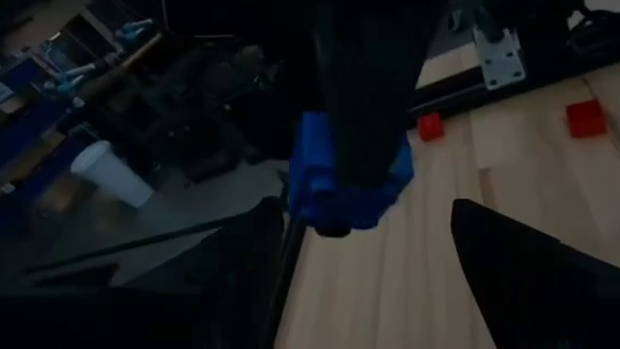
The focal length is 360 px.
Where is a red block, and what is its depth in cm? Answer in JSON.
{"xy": [586, 115], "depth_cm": 37.4}
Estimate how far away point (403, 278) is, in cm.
38.1
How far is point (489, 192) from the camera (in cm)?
39.7
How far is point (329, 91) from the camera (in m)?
0.11
